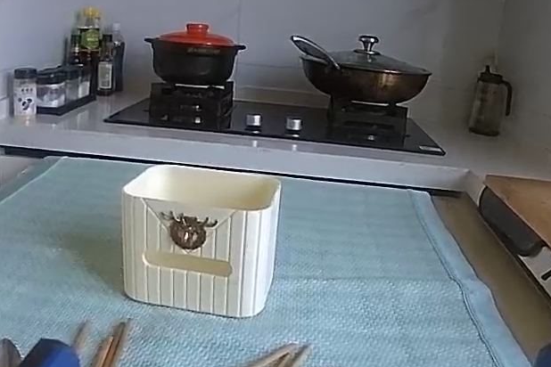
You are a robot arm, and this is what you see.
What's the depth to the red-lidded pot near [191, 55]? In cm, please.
The depth of the red-lidded pot near [191, 55] is 126.9 centimetres.
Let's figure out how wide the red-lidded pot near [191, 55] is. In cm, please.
The width across the red-lidded pot near [191, 55] works out to 20.8 centimetres.
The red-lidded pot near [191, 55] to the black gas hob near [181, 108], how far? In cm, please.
The black gas hob near [181, 108] lies at a distance from the red-lidded pot near [191, 55] of about 13.0 centimetres.
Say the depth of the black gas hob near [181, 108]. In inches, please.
The depth of the black gas hob near [181, 108] is 51.1 inches.
